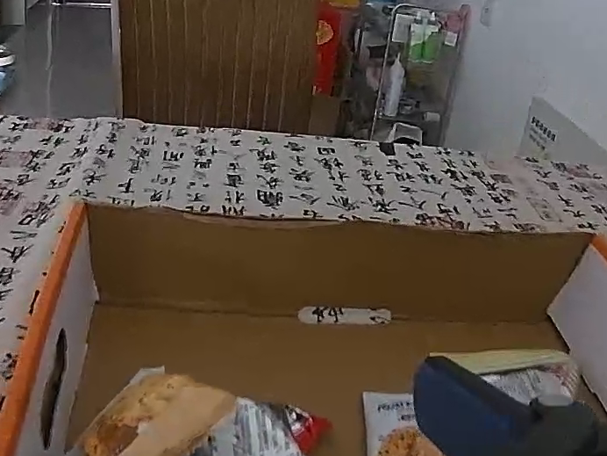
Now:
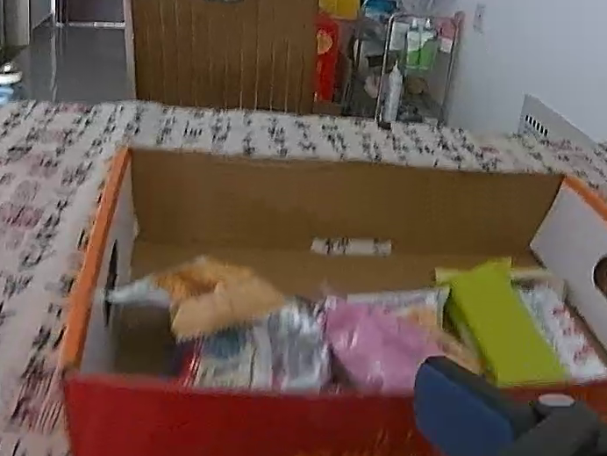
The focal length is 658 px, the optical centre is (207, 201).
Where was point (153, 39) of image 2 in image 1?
[141, 32]
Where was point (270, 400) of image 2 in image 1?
out of view
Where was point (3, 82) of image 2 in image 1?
out of view
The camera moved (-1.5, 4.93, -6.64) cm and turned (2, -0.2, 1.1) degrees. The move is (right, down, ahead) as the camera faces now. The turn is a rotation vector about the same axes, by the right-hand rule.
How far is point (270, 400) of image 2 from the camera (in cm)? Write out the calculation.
In image 1: out of view, so can't triangulate
Estimated depth ~ 22.6 cm
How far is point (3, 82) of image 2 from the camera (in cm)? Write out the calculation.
In image 1: out of view, so can't triangulate
Estimated depth ~ 287.7 cm
